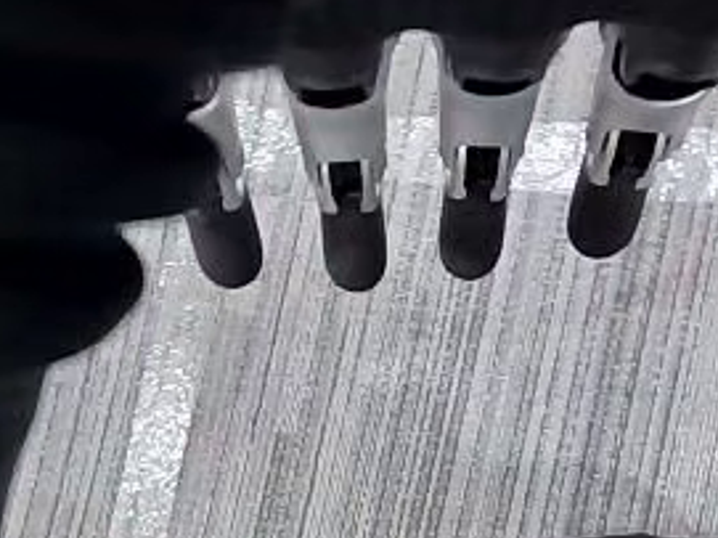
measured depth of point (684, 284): 22.0 in
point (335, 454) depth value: 23.8 in
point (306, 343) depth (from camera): 25.0 in
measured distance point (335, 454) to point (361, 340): 3.6 in
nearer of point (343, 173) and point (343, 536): point (343, 173)
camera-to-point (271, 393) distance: 24.9 in
